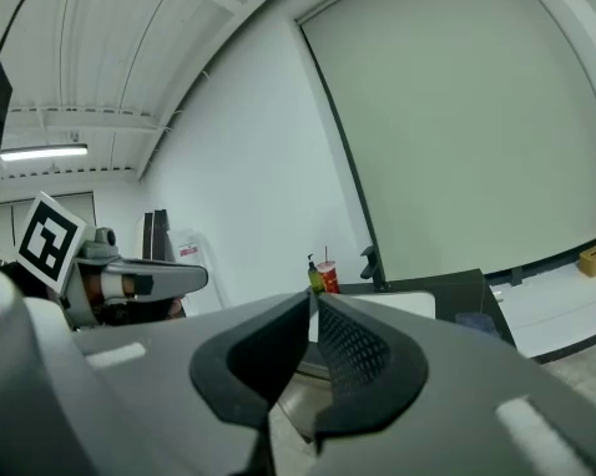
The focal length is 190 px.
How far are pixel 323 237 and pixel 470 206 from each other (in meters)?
0.77

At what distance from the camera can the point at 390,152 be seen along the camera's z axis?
0.83 metres

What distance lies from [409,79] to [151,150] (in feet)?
10.36

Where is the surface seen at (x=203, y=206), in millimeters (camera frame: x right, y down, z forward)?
(-878, -271, 1650)

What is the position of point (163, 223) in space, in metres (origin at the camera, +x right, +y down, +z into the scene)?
(-1.844, -0.135, 2.334)

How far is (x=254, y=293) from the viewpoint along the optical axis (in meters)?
1.51

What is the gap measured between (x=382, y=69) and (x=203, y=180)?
5.290ft

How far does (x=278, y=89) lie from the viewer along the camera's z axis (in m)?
0.90

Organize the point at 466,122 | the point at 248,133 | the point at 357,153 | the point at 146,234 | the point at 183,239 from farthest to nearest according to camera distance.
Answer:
the point at 146,234
the point at 183,239
the point at 248,133
the point at 357,153
the point at 466,122

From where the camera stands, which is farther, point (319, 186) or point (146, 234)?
point (146, 234)

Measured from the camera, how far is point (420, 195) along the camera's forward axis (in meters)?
0.81

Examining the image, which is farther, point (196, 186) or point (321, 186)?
point (196, 186)

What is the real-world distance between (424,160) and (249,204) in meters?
1.10

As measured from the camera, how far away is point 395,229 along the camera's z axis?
0.94 metres

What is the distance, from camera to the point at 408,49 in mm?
560

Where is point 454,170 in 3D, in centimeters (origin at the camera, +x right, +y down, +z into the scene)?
(74.2, -29.7, 67.0)

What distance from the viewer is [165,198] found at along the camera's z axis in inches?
88.96

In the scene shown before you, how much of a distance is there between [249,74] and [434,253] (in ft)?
5.34

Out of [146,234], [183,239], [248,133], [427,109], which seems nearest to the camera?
[427,109]

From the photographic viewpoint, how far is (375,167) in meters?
0.91

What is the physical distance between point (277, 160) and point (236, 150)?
1.338ft

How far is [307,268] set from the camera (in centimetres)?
112.8

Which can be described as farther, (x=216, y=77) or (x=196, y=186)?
(x=196, y=186)
